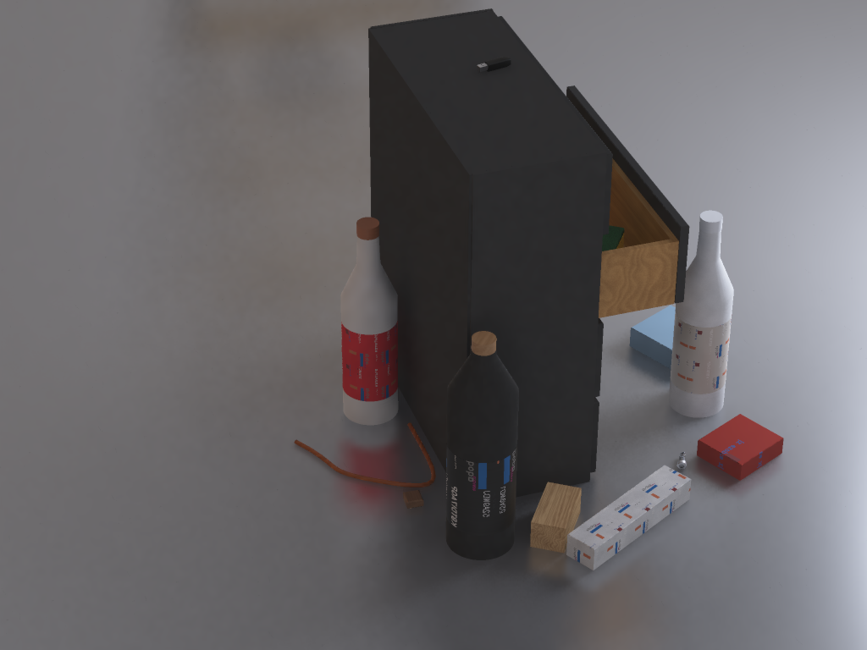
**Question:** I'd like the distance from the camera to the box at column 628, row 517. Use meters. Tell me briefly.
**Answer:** The box at column 628, row 517 has a depth from the camera of 2.92 meters.

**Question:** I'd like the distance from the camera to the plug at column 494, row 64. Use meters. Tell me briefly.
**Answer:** The plug at column 494, row 64 has a depth from the camera of 2.93 meters.

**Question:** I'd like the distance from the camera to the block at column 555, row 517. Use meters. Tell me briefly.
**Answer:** The block at column 555, row 517 has a depth from the camera of 2.91 meters.

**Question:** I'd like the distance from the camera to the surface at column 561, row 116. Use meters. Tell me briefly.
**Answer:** The surface at column 561, row 116 has a depth from the camera of 2.83 meters.

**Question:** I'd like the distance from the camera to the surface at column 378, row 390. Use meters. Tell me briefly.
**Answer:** The surface at column 378, row 390 has a depth from the camera of 3.11 meters.

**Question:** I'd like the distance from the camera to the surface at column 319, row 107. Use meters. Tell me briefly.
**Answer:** The surface at column 319, row 107 has a depth from the camera of 3.88 meters.

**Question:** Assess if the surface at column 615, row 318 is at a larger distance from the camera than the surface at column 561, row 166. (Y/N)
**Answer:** Y.

